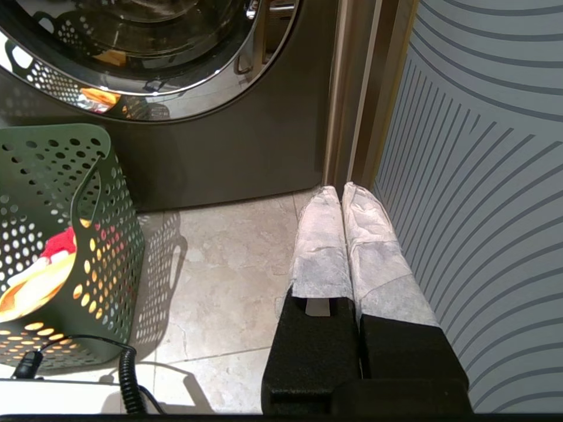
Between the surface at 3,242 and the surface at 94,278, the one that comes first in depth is the surface at 94,278.
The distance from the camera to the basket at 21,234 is 33 inches.
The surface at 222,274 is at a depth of 35 inches.
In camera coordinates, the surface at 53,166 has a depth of 32 inches.
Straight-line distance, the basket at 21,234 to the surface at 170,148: 14 inches.
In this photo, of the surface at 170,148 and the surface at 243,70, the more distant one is the surface at 170,148.
